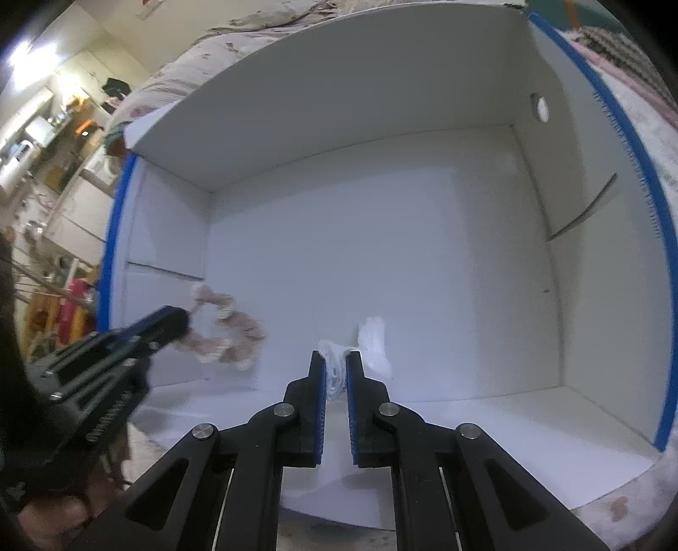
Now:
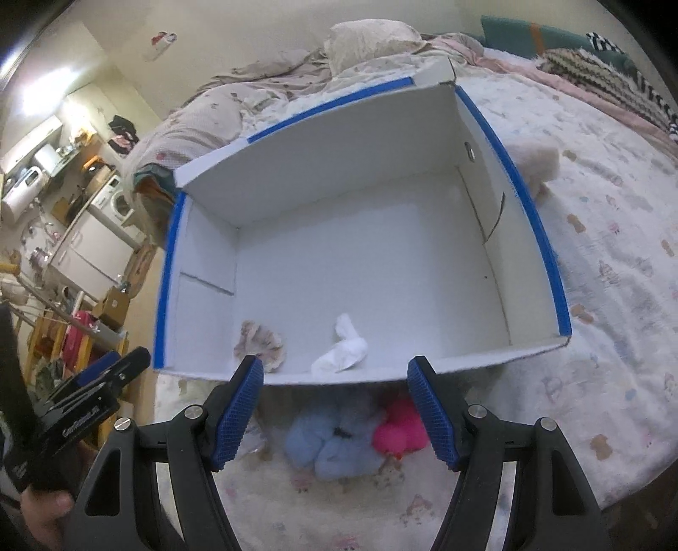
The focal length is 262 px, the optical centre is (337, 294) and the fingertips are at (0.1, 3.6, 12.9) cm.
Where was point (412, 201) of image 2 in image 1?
[449, 167]
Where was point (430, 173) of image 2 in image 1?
[476, 131]
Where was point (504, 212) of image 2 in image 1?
[603, 202]
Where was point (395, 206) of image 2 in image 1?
[423, 171]
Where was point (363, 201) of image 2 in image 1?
[377, 160]
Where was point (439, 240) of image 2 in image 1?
[486, 227]
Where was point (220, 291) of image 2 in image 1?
[183, 278]
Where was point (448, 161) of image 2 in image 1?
[505, 117]
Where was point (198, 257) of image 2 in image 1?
[152, 238]
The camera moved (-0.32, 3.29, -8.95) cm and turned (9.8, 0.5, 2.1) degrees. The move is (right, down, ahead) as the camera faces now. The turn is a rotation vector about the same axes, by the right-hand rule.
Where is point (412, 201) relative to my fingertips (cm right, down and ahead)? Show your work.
In image 1: (449, 167)
Lens distortion: too large to triangulate
Estimated depth ≈ 27.9 cm
Right of the camera ≈ 8.6 cm
Down from the camera ≈ -10.6 cm
From the fingertips = (right, down, depth) − fingertips = (8.6, -10.6, 27.9) − (0.1, 3.6, 12.9) = (8.5, -14.2, 15.0) cm
Would closing now pinch that exact spot? no
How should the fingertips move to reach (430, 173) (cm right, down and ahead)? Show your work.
In image 1: (476, 131)
Lens distortion: too large to triangulate
Estimated depth ≈ 27.7 cm
Right of the camera ≈ 11.3 cm
Down from the camera ≈ -14.5 cm
From the fingertips = (right, down, depth) − fingertips = (11.3, -14.5, 27.7) − (0.1, 3.6, 12.9) = (11.2, -18.1, 14.8) cm
Would closing now pinch that exact spot? no
